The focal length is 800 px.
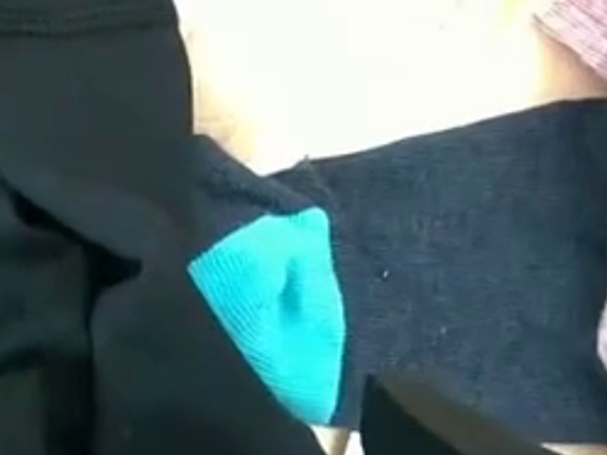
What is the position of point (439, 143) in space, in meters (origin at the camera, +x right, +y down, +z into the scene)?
(0.030, -0.019, 0.195)

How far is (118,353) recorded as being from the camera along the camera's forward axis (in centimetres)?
10.8

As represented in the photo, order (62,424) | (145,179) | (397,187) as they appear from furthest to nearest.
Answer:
1. (397,187)
2. (145,179)
3. (62,424)

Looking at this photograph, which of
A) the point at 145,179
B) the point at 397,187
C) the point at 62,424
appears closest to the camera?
the point at 62,424

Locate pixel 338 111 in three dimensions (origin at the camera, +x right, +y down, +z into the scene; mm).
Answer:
(7, -27, 194)

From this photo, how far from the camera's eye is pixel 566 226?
199 mm

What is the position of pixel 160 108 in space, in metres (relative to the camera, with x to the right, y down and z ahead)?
(-0.027, -0.022, 0.146)

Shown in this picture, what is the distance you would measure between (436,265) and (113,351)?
0.104 metres

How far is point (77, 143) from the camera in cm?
12.5

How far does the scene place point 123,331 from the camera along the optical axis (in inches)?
4.30

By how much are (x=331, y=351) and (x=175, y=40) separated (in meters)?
0.071

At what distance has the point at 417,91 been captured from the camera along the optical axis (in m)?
0.197

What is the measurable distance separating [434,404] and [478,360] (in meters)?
0.102

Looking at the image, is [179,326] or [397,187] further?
[397,187]

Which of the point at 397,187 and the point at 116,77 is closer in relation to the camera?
the point at 116,77

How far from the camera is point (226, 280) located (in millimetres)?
154

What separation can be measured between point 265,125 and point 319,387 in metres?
0.063

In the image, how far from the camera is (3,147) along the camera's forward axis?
0.374 ft

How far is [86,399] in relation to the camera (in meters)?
0.108

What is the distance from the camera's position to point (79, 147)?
0.125 m

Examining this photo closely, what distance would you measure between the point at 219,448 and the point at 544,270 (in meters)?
0.106
